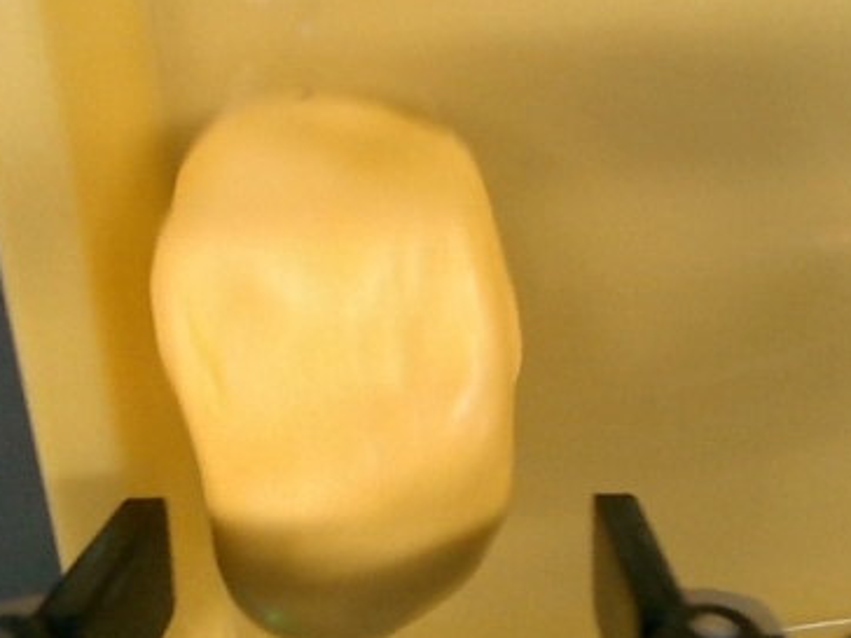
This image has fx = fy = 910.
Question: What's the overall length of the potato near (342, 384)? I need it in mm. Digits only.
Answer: 97

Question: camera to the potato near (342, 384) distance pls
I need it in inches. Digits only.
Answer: 5.8

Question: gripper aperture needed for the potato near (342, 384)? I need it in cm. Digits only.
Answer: 5.9

